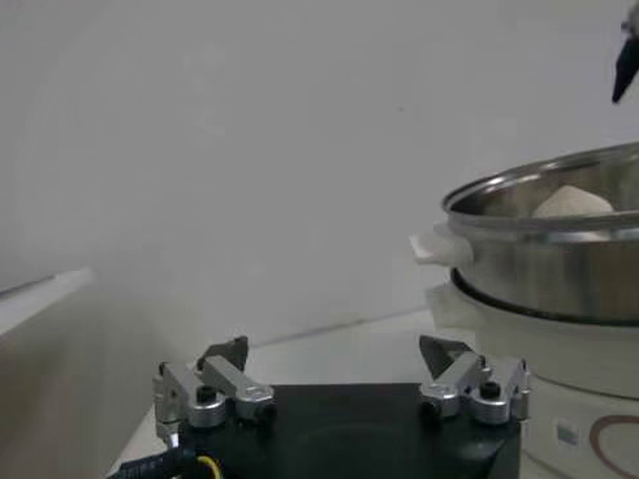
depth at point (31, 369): 0.75 meters.
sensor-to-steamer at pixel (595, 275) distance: 0.26 meters.
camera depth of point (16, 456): 0.79 meters.
